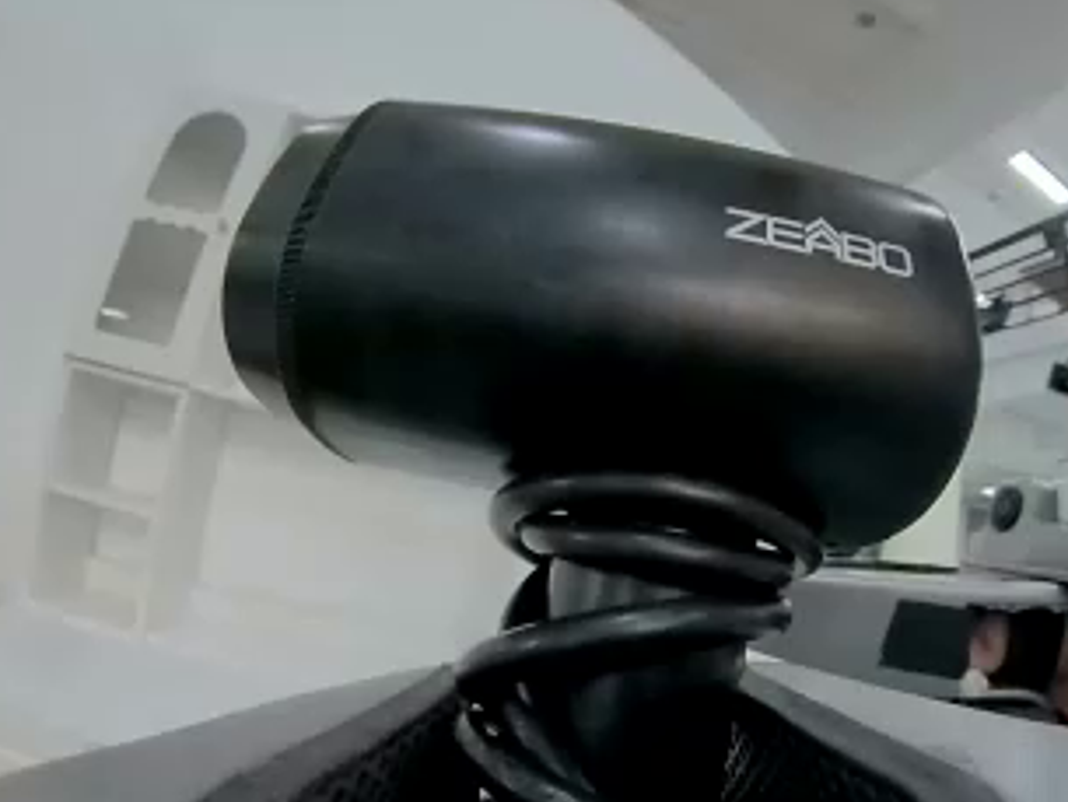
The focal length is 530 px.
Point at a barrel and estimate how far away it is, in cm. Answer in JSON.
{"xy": [600, 316], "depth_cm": 8.4}
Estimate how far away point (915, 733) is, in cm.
7.2
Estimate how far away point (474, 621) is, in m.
1.219
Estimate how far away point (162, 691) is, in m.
0.658
